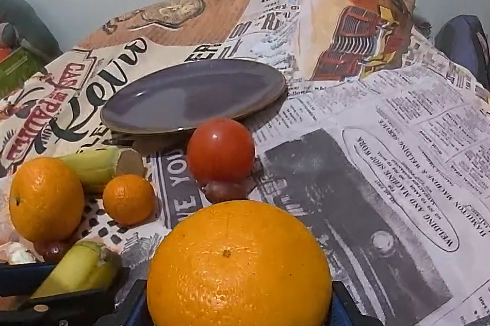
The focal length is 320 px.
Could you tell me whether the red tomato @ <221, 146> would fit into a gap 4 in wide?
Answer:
Yes.
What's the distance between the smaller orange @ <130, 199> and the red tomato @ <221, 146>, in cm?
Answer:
7.1 cm.
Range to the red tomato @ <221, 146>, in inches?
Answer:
8.2 in.
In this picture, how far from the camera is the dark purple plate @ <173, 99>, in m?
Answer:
0.336 m.
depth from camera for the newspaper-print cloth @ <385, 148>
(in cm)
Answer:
22.5 cm.
